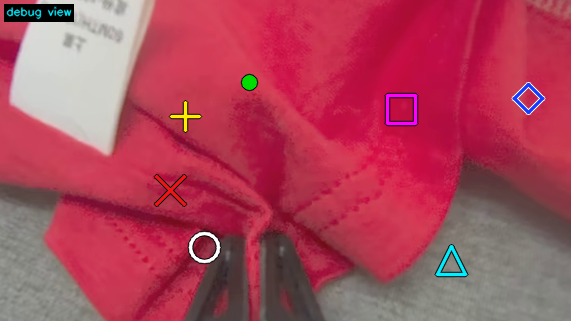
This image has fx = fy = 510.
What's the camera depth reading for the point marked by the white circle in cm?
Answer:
9.4
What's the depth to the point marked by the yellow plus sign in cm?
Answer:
8.8
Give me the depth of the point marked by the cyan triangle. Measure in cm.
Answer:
9.2
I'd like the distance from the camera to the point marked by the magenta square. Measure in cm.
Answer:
9.2
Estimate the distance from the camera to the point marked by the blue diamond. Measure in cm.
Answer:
10.3
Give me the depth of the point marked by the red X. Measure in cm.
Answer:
8.9
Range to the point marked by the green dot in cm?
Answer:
8.7
